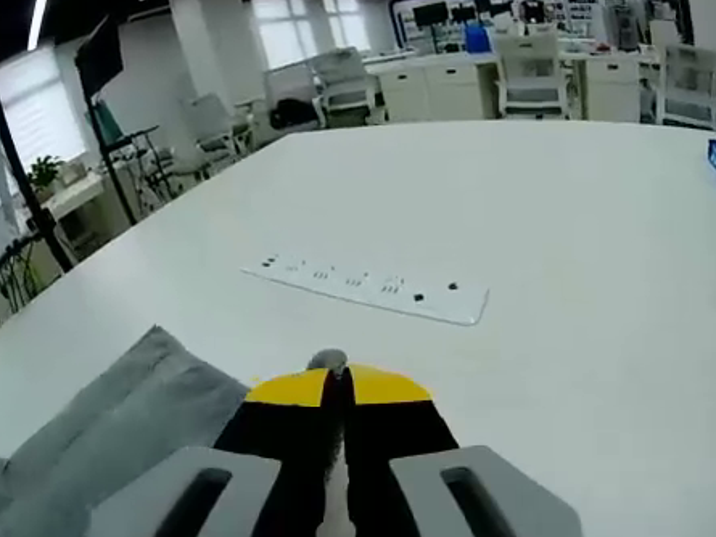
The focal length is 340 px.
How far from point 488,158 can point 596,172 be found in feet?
0.64

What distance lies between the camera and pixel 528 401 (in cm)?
20.6

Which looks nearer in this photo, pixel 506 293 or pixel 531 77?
pixel 506 293

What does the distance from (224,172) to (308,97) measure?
2054mm

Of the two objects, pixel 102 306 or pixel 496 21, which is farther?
pixel 496 21

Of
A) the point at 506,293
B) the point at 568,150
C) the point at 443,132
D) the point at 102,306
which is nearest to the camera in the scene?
the point at 506,293

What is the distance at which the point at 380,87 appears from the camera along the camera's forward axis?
96.59 inches

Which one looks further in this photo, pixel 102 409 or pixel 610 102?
pixel 610 102

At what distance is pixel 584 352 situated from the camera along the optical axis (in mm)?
217

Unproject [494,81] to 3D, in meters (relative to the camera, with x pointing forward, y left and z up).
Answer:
(2.211, -1.105, 1.402)

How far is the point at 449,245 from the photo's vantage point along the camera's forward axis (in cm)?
37.3

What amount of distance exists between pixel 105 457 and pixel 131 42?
5.35 meters

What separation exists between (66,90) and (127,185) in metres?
3.00

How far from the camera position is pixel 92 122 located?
129.0 cm

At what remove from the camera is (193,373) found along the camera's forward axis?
0.29m

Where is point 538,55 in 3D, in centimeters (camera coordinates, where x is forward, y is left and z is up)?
(180.1, -131.8, 141.4)

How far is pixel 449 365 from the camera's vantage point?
24.9 centimetres

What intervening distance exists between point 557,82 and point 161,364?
2479 millimetres

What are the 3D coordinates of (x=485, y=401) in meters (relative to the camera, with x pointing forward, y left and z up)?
(0.216, -0.090, -0.096)

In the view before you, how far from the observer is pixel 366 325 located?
30.5 centimetres

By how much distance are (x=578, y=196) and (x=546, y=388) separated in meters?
0.29

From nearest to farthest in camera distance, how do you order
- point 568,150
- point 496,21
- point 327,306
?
point 327,306
point 568,150
point 496,21

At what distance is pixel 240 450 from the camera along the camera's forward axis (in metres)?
0.07
